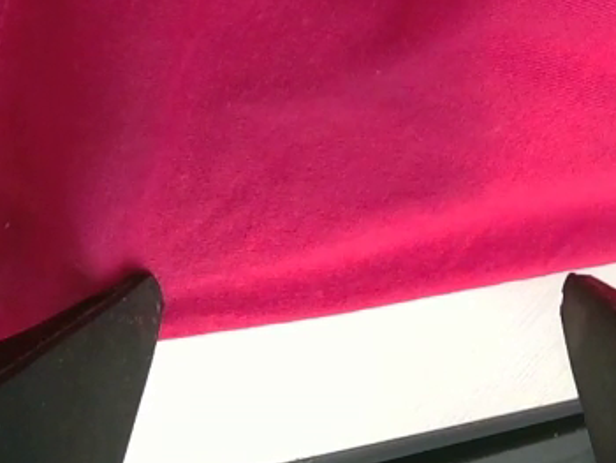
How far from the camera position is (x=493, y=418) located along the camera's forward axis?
0.344 meters

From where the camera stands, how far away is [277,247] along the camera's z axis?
150mm

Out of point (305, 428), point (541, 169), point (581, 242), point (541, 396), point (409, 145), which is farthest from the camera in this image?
point (541, 396)

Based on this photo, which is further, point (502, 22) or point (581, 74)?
point (581, 74)

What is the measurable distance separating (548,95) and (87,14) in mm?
104

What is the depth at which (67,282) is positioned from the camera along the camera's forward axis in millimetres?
127

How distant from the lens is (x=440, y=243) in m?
0.178

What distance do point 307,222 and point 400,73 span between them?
38mm

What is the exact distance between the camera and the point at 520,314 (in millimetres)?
257

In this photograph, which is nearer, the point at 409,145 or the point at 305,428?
the point at 409,145

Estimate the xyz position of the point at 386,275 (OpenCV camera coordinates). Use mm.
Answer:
(20, 12, 178)

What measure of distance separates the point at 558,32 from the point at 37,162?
103 mm

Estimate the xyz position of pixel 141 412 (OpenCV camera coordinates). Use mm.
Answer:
(-46, 50, 193)

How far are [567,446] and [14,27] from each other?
16.79 inches

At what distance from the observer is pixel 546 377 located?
1.073 feet

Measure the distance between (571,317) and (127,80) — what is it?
0.096 m

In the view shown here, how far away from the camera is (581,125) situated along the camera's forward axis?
166 mm

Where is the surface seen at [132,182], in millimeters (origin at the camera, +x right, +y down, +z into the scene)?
(-30, -8, 118)

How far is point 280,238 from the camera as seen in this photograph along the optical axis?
149mm

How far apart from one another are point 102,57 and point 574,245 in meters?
0.160

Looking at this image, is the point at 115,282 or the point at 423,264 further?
the point at 423,264

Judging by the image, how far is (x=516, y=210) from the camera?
0.182 meters

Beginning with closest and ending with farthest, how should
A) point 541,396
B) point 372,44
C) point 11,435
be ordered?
point 11,435 → point 372,44 → point 541,396
